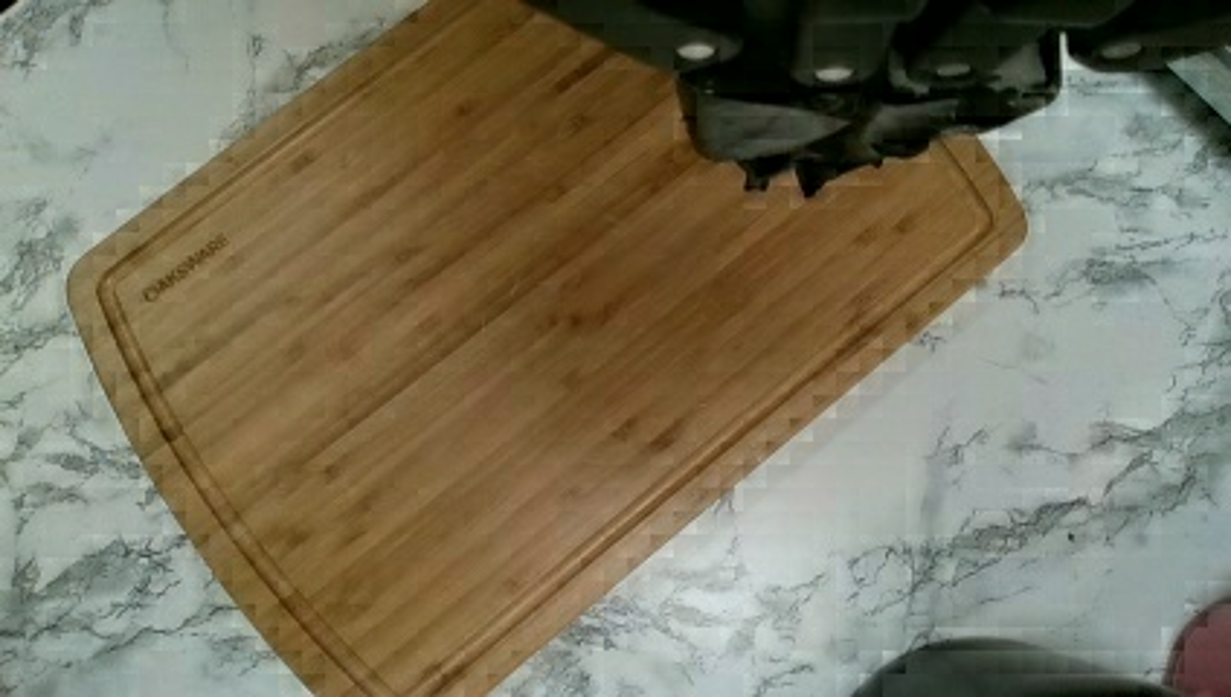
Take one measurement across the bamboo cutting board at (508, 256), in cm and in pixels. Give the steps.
Actual size ~ 29.3 cm
Endpoints: (346, 63), (712, 499)
Size in pixels = sqrt((712 - 346)**2 + (499 - 63)**2) = 569 px
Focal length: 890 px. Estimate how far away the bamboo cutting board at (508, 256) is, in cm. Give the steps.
Depth = focal length * actual size / size in pixels = 890 * 29.3 / 569 = 45.8 cm
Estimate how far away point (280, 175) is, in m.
0.46
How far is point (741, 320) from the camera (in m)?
0.44
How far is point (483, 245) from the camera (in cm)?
44.7
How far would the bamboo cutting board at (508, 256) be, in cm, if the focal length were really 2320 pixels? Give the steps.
Depth = focal length * actual size / size in pixels = 2320 * 29.3 / 569 = 119.5 cm
